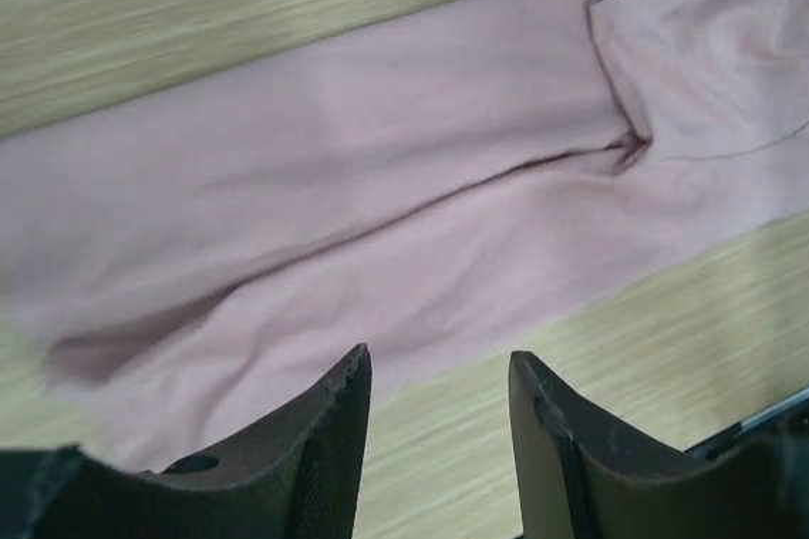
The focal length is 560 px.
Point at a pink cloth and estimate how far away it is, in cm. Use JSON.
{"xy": [418, 187], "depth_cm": 35.2}
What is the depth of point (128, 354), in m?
0.329
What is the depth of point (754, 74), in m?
0.409
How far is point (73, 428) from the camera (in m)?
0.330
